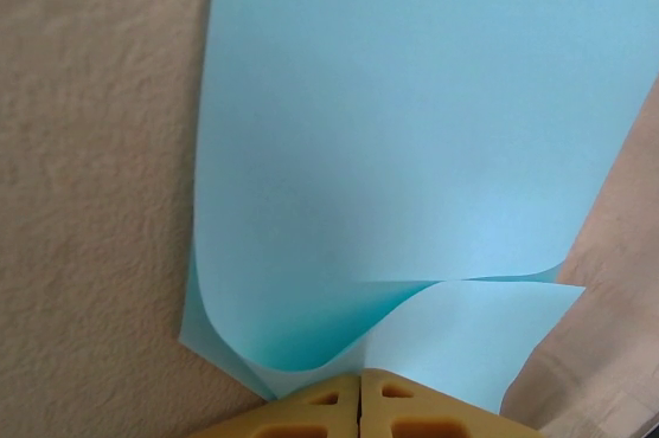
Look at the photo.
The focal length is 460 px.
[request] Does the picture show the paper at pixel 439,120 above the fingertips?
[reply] yes
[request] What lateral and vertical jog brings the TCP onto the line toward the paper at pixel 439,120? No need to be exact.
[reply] right 1 in, up 2 in
